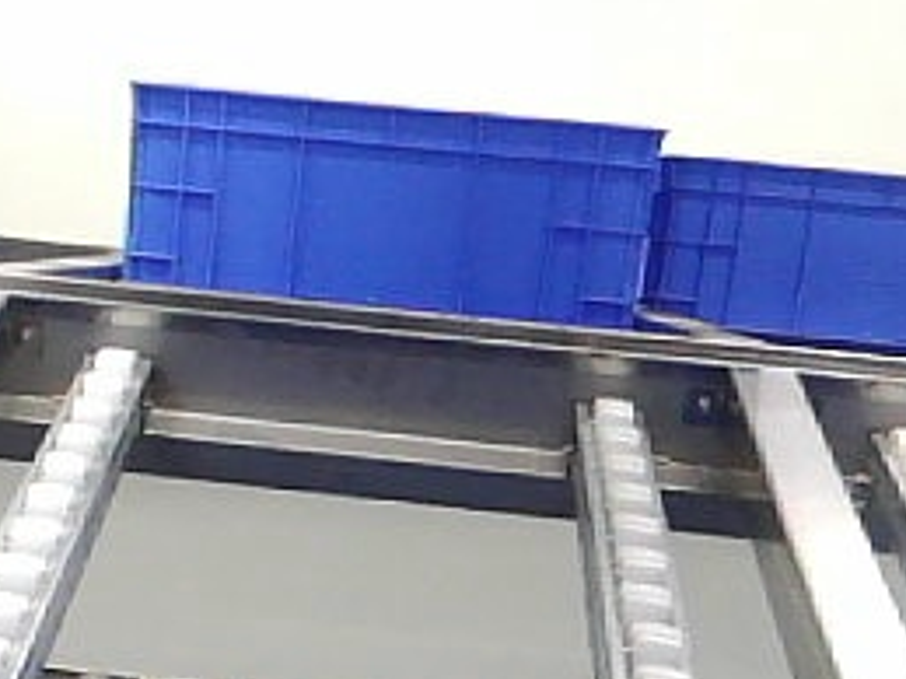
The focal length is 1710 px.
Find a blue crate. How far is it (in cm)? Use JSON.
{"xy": [477, 215], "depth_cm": 124.7}
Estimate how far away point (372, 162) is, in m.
1.244
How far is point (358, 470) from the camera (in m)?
0.984
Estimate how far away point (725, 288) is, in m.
1.509
